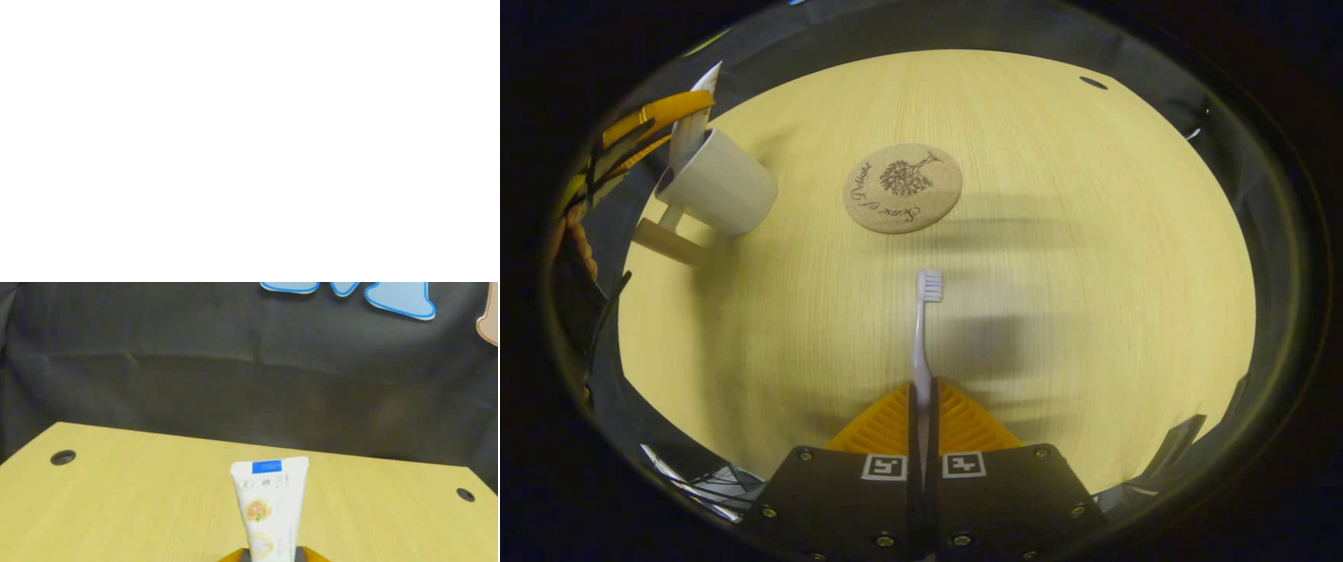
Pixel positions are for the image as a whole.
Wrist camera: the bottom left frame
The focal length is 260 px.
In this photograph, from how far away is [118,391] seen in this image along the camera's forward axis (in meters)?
0.577

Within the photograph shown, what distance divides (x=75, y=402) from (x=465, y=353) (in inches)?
41.20

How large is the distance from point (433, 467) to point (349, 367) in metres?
0.374

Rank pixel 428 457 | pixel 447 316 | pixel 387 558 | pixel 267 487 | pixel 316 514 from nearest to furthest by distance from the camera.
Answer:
pixel 267 487
pixel 387 558
pixel 316 514
pixel 447 316
pixel 428 457

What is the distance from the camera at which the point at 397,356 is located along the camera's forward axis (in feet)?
1.539

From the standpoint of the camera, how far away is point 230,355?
525 millimetres

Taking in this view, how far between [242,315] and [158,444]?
1.152ft

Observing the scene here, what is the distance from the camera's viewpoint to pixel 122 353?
54.5 centimetres

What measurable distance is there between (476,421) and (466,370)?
172 millimetres

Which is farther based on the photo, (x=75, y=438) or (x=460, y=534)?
(x=75, y=438)

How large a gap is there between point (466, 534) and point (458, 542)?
4.5cm

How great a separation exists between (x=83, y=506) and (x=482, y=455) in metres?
0.960

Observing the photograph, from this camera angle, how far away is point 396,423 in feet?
1.709

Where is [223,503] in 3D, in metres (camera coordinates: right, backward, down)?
(-0.039, -0.345, 0.132)

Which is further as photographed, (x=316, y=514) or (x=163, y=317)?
(x=163, y=317)

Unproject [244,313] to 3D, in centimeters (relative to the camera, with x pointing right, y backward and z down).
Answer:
(-1.5, -49.2, -26.5)

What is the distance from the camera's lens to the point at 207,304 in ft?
1.618

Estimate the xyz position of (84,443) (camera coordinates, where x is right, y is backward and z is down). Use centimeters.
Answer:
(-35.0, -45.0, 4.0)

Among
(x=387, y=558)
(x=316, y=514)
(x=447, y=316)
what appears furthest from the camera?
(x=447, y=316)

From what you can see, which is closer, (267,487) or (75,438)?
(267,487)

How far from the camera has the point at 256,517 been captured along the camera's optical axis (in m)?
0.118

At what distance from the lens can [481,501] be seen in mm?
369

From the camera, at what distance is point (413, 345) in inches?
17.78
